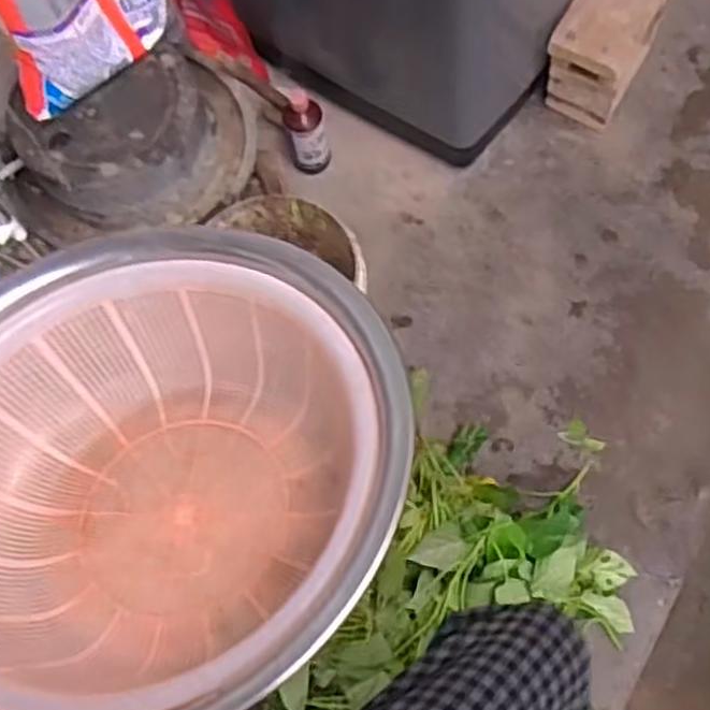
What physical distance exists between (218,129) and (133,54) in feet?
0.493

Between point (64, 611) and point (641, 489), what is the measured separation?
37.20 inches

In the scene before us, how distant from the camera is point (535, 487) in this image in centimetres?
130.1

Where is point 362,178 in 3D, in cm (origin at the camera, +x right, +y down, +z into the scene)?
(2.1, -31.2, 154.4)

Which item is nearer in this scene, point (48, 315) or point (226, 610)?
point (226, 610)

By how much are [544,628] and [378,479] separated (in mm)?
242

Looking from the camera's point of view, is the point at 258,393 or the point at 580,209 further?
the point at 580,209

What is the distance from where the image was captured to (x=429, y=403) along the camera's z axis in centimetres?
136.1

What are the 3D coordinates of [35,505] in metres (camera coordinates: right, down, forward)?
(-0.242, 0.119, 0.655)

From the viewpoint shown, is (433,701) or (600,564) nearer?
(433,701)

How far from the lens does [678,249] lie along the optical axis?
1.385m

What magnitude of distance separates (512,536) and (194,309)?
24.85 inches

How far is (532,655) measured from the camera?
0.620 m

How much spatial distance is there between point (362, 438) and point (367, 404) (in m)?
0.023

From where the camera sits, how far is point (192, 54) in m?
1.351

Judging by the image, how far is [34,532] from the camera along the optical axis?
0.644 m

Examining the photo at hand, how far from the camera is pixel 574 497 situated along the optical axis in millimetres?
1260

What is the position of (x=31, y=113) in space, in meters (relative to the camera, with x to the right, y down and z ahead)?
(-0.452, -0.336, 1.278)

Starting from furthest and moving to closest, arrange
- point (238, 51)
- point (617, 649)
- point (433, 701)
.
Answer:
point (238, 51), point (617, 649), point (433, 701)

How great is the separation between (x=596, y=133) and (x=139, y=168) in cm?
78.8

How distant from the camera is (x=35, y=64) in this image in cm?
122.5

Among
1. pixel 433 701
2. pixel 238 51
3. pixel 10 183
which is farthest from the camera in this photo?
pixel 238 51

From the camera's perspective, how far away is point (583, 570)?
3.868 feet
